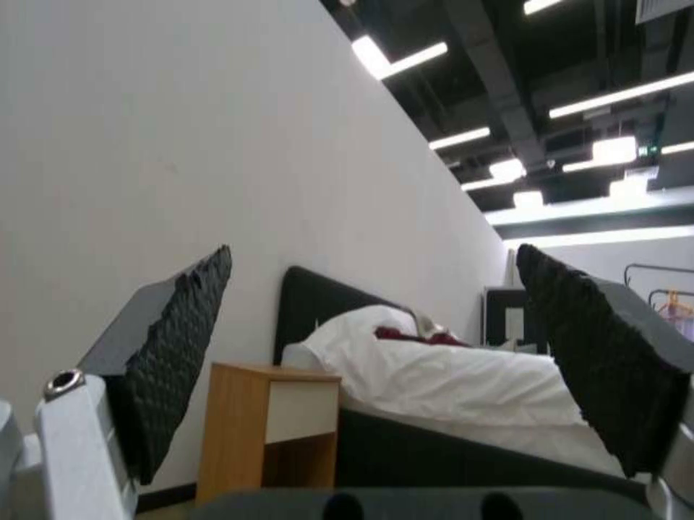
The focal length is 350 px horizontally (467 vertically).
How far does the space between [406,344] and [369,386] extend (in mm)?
199

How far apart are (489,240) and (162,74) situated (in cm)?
403.6

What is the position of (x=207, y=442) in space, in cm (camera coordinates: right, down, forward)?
(-50.1, 48.5, 124.5)

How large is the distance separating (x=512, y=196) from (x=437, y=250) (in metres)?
4.00

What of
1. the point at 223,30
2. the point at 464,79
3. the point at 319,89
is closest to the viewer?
the point at 223,30

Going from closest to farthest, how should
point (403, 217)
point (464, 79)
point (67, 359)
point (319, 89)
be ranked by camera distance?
point (67, 359) → point (319, 89) → point (403, 217) → point (464, 79)

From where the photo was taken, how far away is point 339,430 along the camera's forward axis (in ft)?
4.86

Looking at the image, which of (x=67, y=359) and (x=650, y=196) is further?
(x=650, y=196)

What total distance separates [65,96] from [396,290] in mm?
2105

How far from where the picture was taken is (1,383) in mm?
1022

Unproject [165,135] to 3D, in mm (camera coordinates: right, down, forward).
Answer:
(-729, -375, 1402)

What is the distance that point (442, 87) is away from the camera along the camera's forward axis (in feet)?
16.94

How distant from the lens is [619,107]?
4653mm

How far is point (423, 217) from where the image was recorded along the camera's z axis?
10.135 ft

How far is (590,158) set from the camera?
5359 mm

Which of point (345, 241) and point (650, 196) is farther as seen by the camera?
point (650, 196)

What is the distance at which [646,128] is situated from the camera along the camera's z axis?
4921 mm

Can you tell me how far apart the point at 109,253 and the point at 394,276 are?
1886 millimetres

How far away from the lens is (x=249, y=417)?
115.3cm

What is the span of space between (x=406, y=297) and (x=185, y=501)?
6.142 feet

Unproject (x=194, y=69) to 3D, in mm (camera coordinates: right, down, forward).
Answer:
(-661, -614, 1503)

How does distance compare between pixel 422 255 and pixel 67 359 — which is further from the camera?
pixel 422 255

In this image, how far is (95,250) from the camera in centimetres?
120.8
